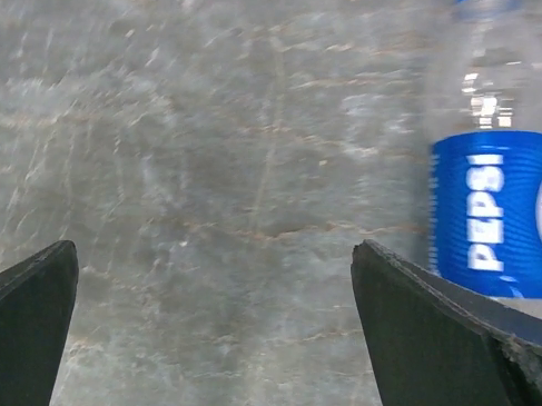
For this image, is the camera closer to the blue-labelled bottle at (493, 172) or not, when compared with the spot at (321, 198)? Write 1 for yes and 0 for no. 1
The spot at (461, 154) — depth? Along the camera's viewing axis, the spot at (461, 154) is 23.9 cm out.
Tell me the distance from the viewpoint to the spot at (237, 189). In this image, the depth of the spot at (237, 189) is roughly 27.3 cm.
